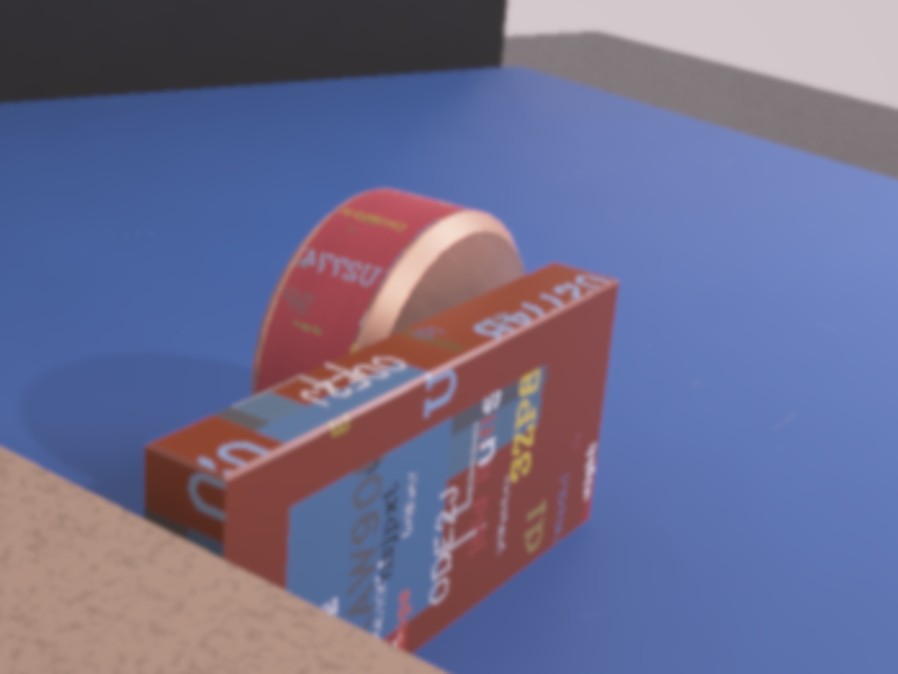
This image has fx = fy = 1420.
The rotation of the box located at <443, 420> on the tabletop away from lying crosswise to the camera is 56 degrees.
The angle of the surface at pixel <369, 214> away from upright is 75 degrees.
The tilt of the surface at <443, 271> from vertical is 1 degree.
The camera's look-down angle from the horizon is 22 degrees.
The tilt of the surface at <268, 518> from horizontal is 90 degrees.
